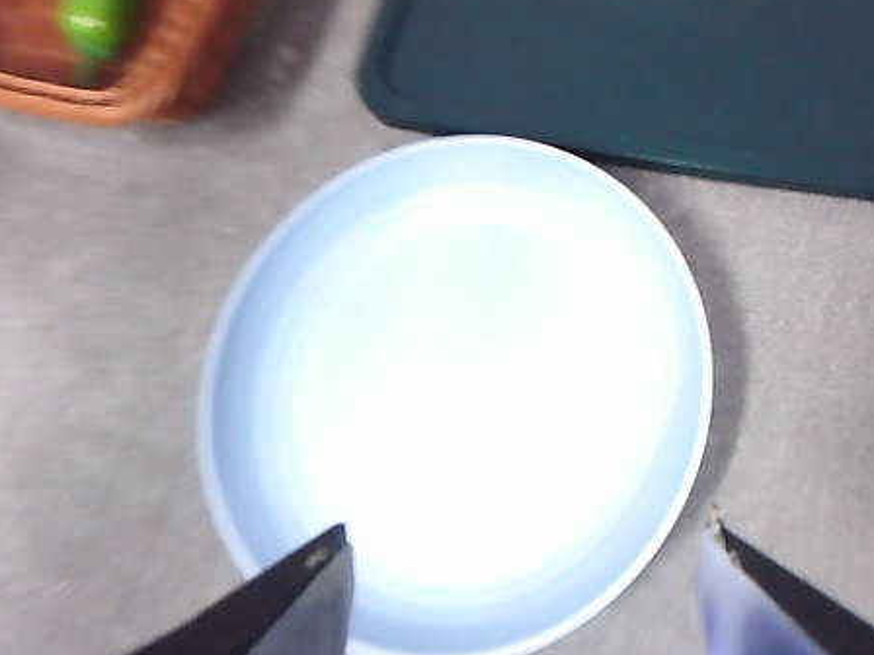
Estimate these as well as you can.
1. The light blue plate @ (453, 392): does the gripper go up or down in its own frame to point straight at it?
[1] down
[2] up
1
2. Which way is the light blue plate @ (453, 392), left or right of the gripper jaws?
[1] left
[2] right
1
